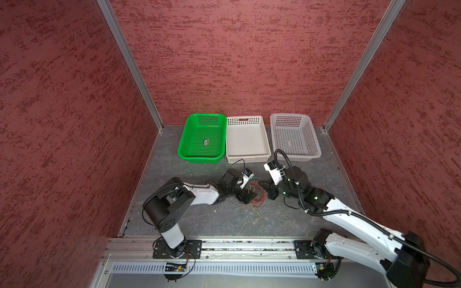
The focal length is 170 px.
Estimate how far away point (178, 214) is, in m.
0.482
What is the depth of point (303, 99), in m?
1.111
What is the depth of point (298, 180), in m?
0.565
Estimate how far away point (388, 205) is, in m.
0.772
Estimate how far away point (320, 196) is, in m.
0.568
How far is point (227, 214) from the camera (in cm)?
85.4
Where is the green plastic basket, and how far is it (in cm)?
(203, 140), 116.4 cm
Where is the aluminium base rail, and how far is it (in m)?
(213, 250), 0.763 m
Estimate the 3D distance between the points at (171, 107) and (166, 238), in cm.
83.0
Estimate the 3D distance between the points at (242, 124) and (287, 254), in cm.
80.5
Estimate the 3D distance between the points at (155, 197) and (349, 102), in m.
1.149
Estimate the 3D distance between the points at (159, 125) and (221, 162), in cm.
56.4
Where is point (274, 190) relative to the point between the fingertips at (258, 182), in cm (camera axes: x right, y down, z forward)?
5.2, 1.3, -8.9
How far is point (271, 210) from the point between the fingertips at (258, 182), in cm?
20.7
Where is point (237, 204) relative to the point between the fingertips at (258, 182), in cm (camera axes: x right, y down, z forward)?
-9.4, 14.2, 11.9
